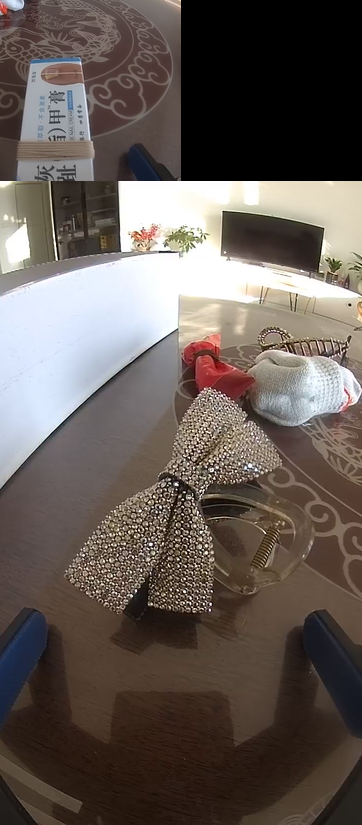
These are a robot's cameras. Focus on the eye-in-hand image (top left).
- farther object (the spot at pixel x=56, y=95 | the spot at pixel x=14, y=71): the spot at pixel x=14, y=71
- farther object (the spot at pixel x=110, y=65 | the spot at pixel x=108, y=129): the spot at pixel x=110, y=65
- farther object (the spot at pixel x=143, y=163 | the spot at pixel x=131, y=94): the spot at pixel x=131, y=94
- distance from the spot at pixel x=110, y=65 to the spot at pixel x=108, y=129: 7.0 cm
- the spot at pixel x=93, y=2 camera distance: 27.1 cm
- the spot at pixel x=56, y=95 to the spot at pixel x=14, y=71 straight line: 6.6 cm
- range the spot at pixel x=143, y=163 to the spot at pixel x=131, y=94: 7.3 cm
